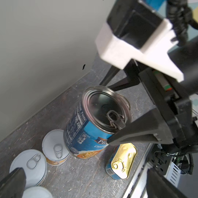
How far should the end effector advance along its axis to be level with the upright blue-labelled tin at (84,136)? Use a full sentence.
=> In the pointing direction, the distance still to close between the jaws and the upright blue-labelled tin at (84,136) is 8.2 centimetres.
